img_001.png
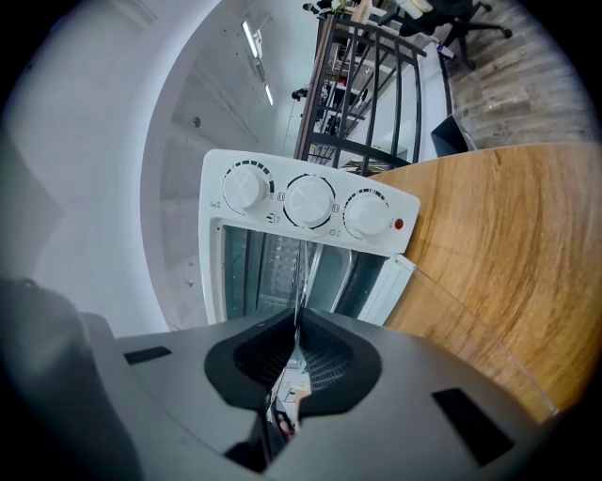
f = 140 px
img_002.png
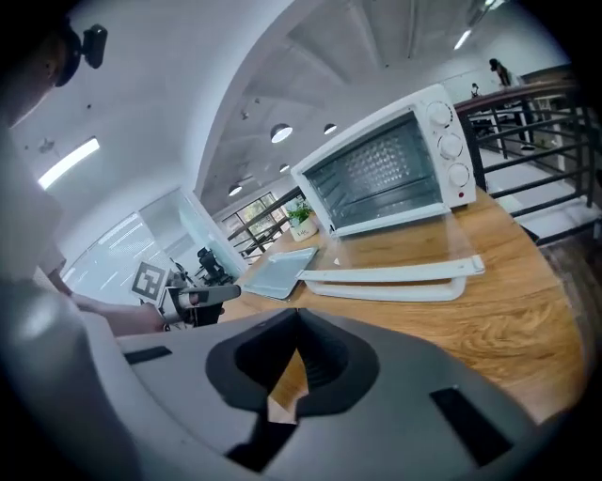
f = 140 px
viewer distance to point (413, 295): 17.4 cm.
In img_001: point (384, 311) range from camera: 15.6 cm.
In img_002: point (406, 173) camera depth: 29.8 cm.
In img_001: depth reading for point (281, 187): 13.2 cm.
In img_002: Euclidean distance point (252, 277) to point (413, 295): 61.9 cm.
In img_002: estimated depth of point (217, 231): 274.8 cm.
